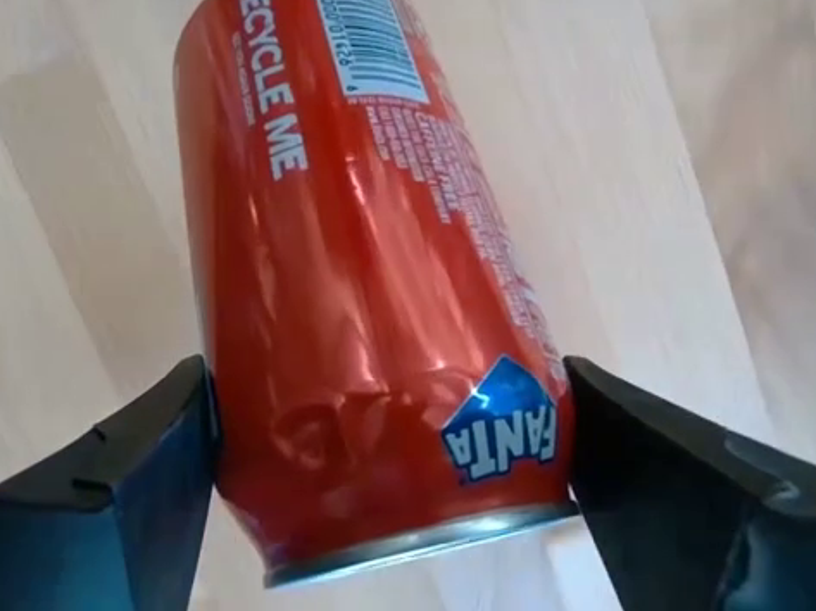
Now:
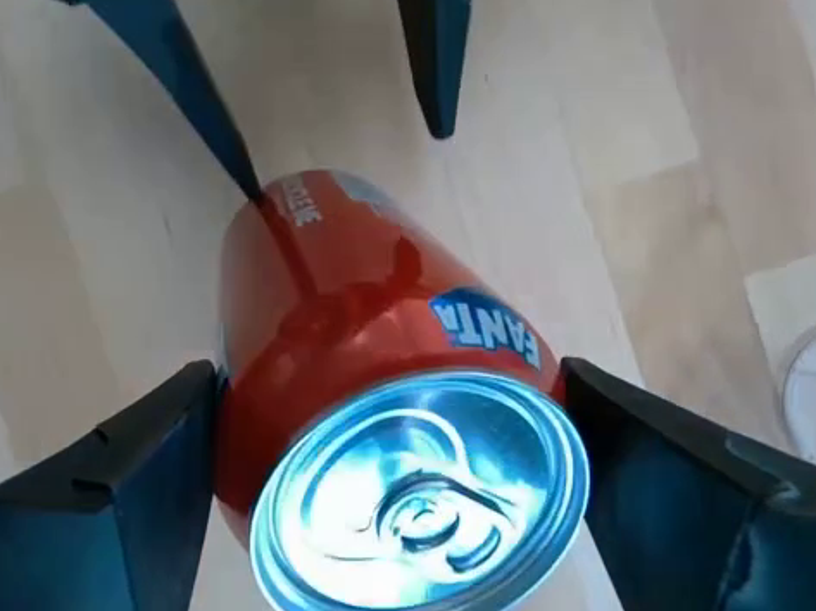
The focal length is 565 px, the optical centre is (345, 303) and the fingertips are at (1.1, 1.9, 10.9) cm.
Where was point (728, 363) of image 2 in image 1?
[812, 201]
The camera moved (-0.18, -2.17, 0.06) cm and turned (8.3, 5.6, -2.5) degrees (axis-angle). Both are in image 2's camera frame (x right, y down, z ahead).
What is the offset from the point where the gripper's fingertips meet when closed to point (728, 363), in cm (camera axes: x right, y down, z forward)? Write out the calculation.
In image 1: (812, 201)
Lens distortion: small
With the camera's turn undone = (812, 201) rotated by (-8.3, -5.6, 2.5) degrees = (723, 306)
Disparity in y = 306 - 363 = -57 px
Pixels from centre = 306 - 303 = 3 px
Depth = (focal length · move down - pixels from centre · move ahead) / disparity = (565 · (-2.17) - 3 · 0.06) / (-57) = (-1226.05 - 0.18) / (-57) = -1226.23 / (-57) = 21.5 cm
Right of the camera ≈ 14.7 cm
Down from the camera ≈ 2.3 cm
From the fingertips = (right, down, depth) - fingertips = (14.7, 2.3, 21.5) - (1.1, 1.9, 10.9) = (13.6, 0.4, 10.6) cm
Between the fingers? no
